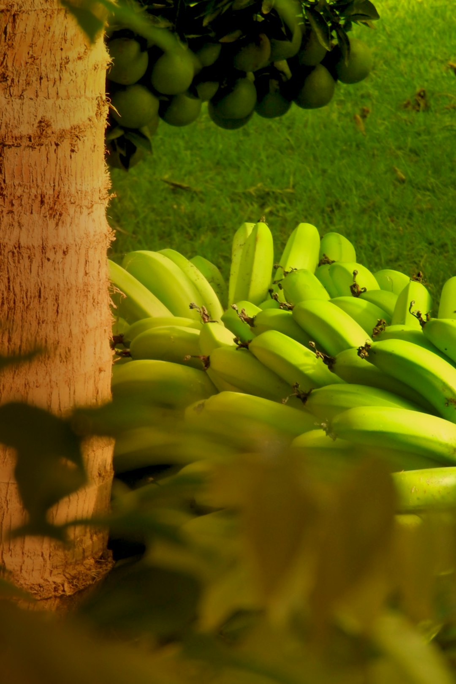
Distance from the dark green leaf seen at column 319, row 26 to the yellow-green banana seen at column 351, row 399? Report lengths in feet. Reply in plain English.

It's about 2.4 feet.

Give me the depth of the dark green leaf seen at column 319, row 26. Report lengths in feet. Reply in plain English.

5.6 feet.

